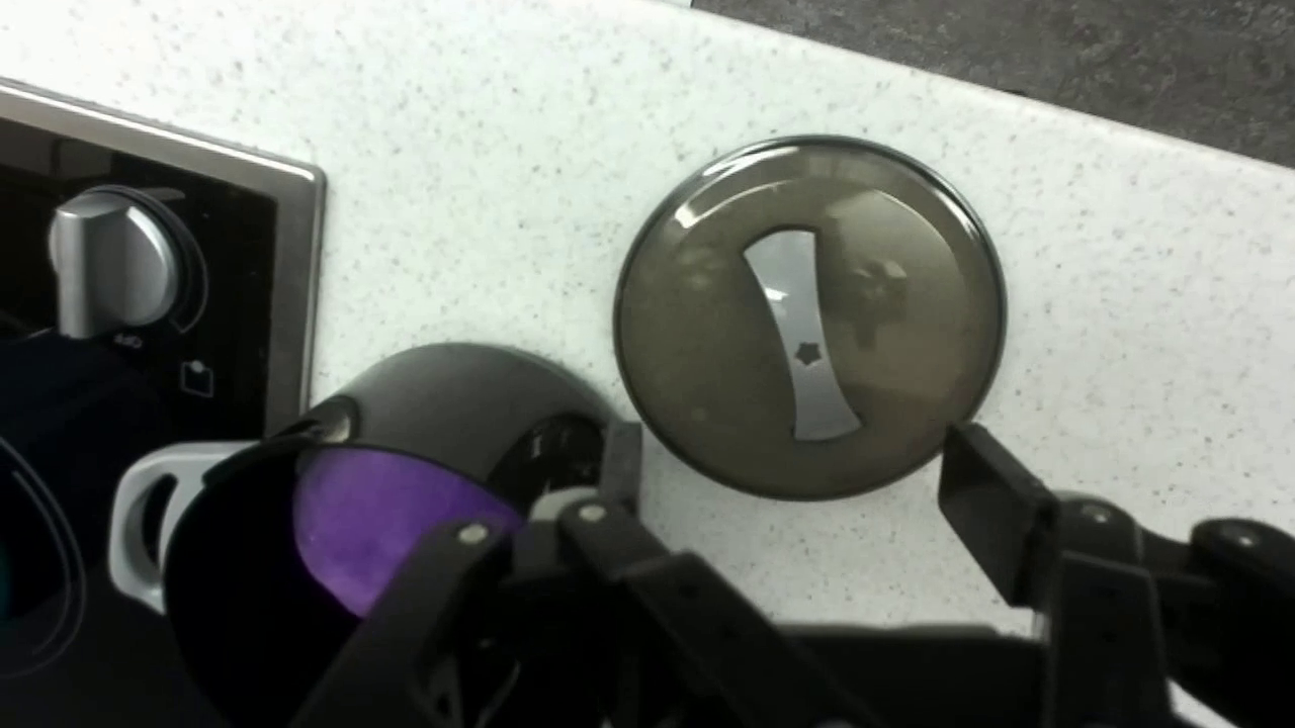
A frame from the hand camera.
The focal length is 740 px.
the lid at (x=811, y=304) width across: 4.4 inches.
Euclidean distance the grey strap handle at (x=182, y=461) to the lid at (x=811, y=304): 6.4 inches.
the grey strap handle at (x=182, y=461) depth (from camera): 7.0 inches.
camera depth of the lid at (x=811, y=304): 8.0 inches.
